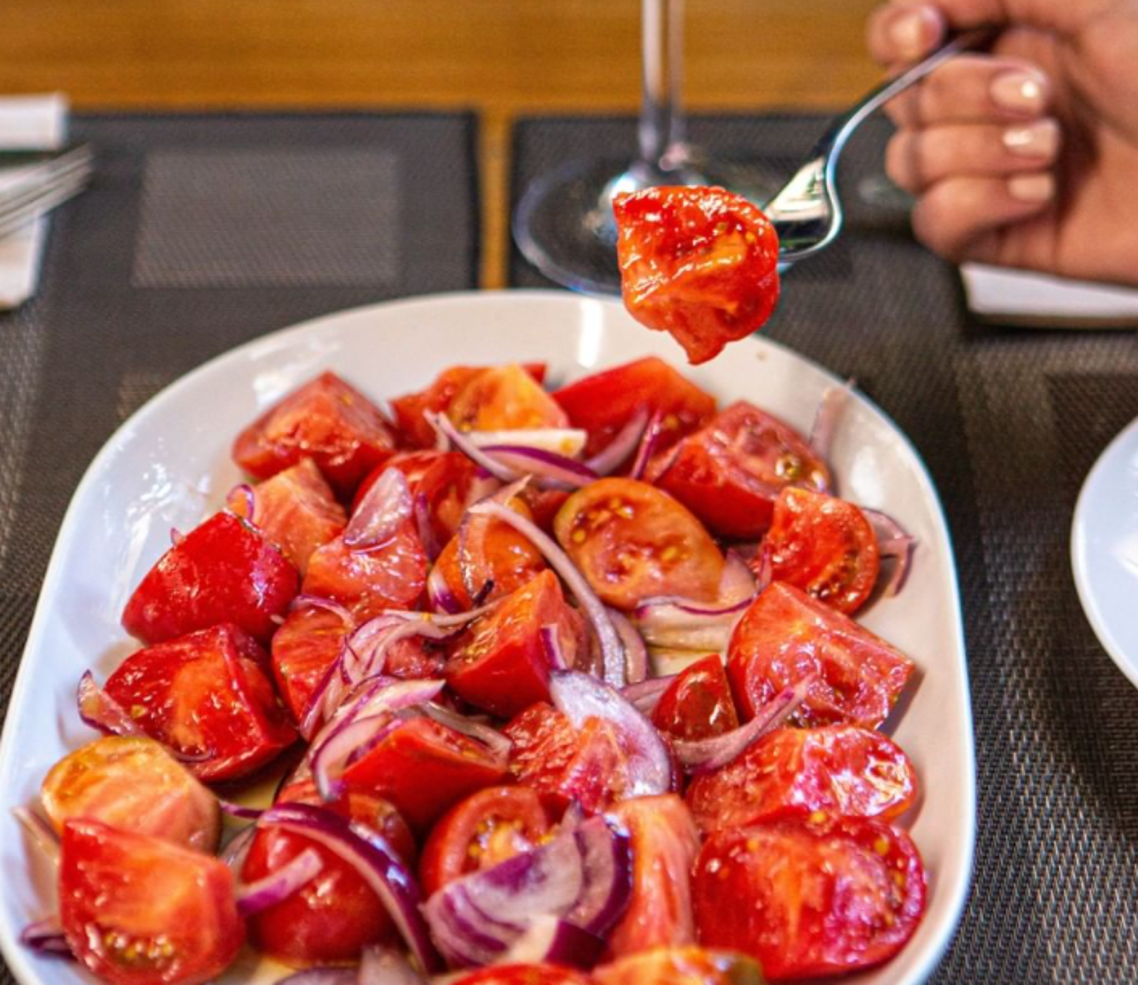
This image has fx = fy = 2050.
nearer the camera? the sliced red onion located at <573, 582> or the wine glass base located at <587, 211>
sliced red onion
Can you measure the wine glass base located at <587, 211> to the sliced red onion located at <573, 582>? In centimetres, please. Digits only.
19
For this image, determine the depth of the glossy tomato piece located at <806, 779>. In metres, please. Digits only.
0.44
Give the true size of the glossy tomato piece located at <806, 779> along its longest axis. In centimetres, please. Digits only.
5
